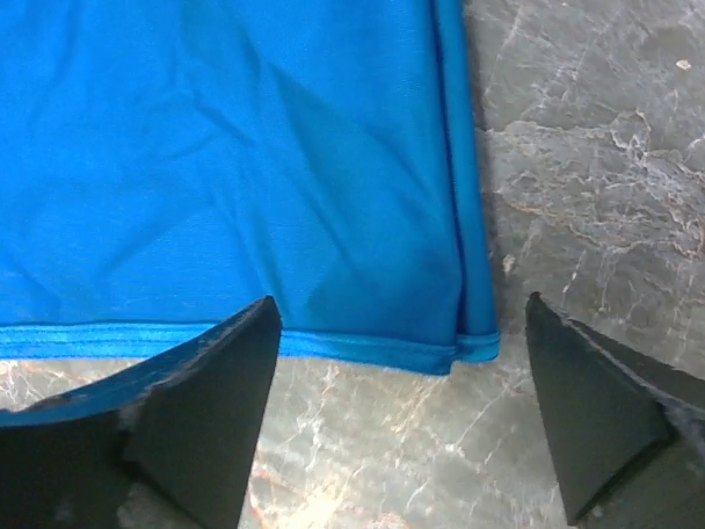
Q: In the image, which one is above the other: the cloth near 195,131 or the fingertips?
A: the cloth near 195,131
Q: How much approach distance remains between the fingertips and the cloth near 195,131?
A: 6.0 centimetres
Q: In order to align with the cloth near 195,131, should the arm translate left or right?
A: left
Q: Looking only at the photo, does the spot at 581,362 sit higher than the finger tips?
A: no
